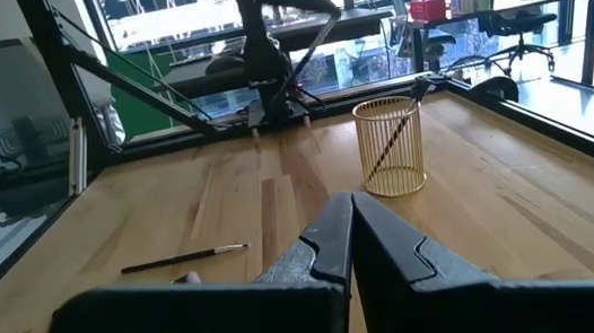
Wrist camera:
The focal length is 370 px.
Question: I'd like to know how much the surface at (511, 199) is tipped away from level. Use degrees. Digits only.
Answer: 0

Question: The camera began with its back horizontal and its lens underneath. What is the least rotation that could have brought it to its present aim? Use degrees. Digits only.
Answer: 64

